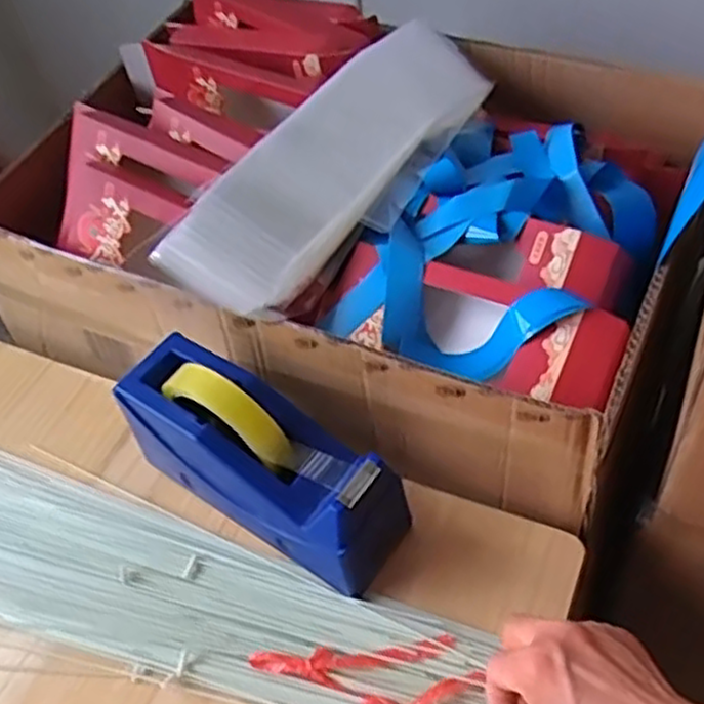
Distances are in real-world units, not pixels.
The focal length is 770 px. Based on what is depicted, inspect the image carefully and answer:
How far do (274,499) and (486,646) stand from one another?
15.9 centimetres

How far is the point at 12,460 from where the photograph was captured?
61.7 cm

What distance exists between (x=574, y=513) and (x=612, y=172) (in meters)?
0.29

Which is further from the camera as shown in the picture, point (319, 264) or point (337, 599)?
point (319, 264)

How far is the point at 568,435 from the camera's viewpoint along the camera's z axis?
1.547 feet

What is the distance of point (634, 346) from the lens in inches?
18.93

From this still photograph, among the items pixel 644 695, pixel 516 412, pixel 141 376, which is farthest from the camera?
pixel 141 376

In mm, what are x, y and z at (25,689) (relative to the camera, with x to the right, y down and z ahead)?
(-211, 217, 500)

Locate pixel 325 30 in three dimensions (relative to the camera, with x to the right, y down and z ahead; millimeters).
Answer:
(-26, -312, 746)

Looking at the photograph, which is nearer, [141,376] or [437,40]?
[141,376]

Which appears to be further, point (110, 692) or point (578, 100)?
point (578, 100)

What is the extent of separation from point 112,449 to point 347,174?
0.934 ft

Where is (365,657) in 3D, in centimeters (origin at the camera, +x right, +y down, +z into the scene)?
(0.8, 18.9, 47.8)

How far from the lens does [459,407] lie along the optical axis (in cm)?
50.0

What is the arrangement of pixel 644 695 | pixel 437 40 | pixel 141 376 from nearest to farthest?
1. pixel 644 695
2. pixel 141 376
3. pixel 437 40

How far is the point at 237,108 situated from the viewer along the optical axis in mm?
752

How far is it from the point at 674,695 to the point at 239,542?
0.29 meters

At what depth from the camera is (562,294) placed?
0.53 metres

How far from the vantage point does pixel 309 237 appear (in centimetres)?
57.6

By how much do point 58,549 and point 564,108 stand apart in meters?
0.59

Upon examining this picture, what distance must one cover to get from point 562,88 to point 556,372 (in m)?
0.34

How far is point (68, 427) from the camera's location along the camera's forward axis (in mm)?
635

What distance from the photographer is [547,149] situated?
2.126 feet
